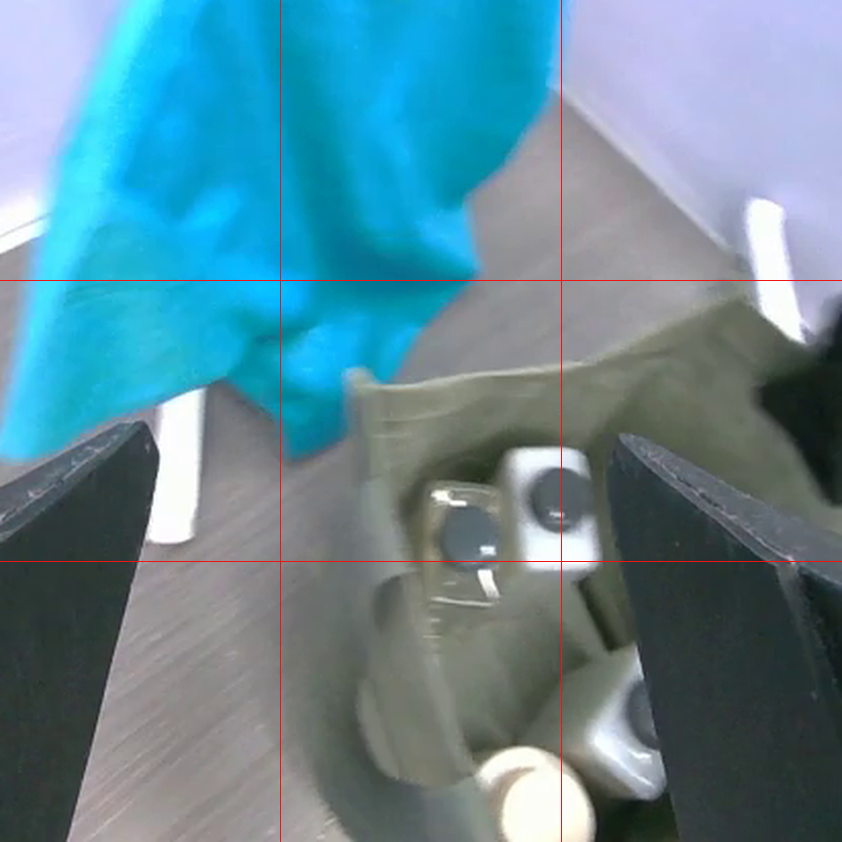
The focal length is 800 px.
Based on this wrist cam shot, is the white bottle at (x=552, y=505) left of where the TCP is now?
Nope

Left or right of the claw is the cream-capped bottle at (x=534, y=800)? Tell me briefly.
Right for the cream-capped bottle at (x=534, y=800).

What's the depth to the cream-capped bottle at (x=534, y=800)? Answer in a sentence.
The camera is 401 mm from the cream-capped bottle at (x=534, y=800).

